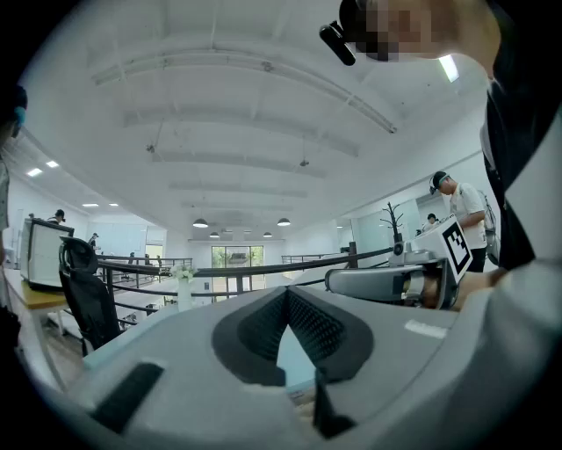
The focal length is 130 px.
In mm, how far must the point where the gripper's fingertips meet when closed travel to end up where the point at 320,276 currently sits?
3307

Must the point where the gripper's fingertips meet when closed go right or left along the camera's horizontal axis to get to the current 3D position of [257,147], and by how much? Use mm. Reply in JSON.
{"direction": "left", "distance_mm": 691}

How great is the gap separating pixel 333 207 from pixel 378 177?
1945mm

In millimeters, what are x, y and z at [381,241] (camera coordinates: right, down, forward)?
(3562, 659, 4250)

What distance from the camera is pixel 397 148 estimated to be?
2.419 m

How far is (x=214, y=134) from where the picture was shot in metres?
2.451

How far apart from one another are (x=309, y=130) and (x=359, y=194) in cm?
250.9

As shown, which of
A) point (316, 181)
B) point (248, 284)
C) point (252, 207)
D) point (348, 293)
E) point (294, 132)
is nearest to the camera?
point (348, 293)

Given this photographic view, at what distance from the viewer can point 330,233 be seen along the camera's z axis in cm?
475.5

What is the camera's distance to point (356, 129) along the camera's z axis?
8.039 feet

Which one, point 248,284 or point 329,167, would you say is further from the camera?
point 248,284

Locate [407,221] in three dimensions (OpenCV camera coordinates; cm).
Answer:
(395.5, -7.6, 337.2)

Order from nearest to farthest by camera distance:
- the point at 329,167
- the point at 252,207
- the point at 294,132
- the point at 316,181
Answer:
the point at 294,132 → the point at 329,167 → the point at 316,181 → the point at 252,207

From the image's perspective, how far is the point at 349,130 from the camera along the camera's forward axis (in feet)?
8.225

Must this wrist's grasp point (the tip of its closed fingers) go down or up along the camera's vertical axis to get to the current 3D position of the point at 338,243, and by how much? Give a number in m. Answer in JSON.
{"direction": "down", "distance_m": 0.678}

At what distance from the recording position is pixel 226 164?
11.095 feet

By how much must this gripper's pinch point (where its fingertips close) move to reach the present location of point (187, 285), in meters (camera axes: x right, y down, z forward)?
(-0.638, 0.347, 0.592)

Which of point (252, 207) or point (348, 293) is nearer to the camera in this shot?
point (348, 293)

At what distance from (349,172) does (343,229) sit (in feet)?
8.244

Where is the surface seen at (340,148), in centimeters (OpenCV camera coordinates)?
(138.4, -188.4, 292.2)

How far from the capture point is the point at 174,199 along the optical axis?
14.282 ft

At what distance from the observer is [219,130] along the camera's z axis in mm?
2382

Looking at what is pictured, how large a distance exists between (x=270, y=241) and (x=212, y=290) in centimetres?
428.5

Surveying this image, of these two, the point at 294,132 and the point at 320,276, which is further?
the point at 320,276

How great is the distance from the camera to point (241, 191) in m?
4.725

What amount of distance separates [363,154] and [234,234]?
239.89 inches

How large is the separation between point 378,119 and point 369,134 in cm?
73.7
